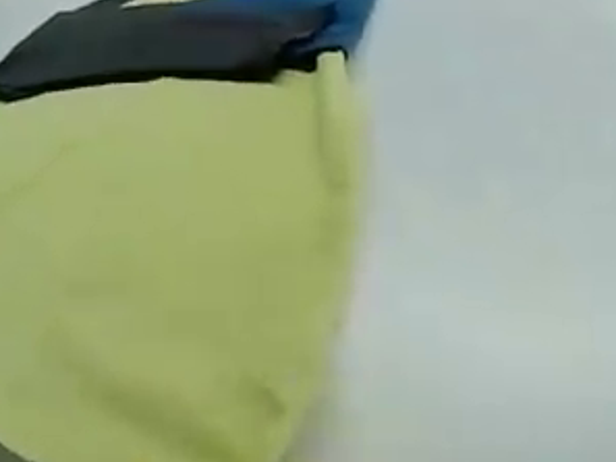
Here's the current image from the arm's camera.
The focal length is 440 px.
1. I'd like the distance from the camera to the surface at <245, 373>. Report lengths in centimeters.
13.5
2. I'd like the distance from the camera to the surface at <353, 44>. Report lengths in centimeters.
25.5
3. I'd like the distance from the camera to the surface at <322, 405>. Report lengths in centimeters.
13.4
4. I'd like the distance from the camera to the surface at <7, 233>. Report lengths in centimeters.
19.1
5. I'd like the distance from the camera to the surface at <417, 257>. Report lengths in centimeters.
16.4
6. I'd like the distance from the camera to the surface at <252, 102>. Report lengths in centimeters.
22.9
